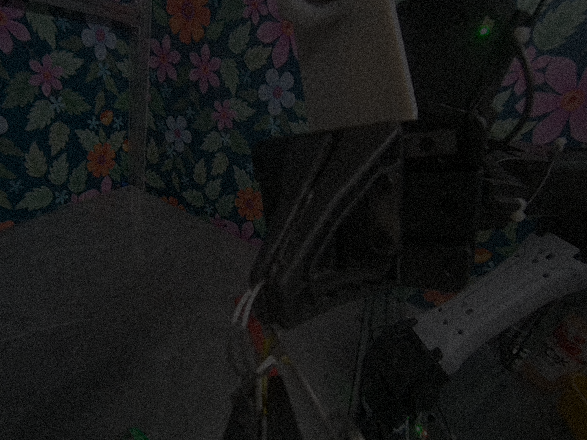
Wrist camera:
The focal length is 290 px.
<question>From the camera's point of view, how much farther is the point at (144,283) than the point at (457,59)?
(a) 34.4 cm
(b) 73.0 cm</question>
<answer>a</answer>
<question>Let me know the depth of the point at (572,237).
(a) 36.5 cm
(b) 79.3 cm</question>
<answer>a</answer>
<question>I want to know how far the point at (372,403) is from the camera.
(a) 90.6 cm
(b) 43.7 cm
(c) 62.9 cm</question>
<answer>b</answer>
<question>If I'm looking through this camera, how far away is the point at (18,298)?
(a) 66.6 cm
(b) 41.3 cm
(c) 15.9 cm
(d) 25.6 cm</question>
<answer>b</answer>
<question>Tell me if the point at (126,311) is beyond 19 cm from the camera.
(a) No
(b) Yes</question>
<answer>b</answer>
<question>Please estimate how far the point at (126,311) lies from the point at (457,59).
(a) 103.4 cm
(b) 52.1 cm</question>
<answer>b</answer>
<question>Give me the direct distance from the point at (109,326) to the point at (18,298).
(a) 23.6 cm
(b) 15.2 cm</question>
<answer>b</answer>
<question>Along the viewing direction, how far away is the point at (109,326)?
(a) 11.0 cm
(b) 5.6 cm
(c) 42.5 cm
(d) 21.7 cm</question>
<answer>c</answer>
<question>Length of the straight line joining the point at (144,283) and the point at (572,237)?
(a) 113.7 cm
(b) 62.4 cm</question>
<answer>b</answer>
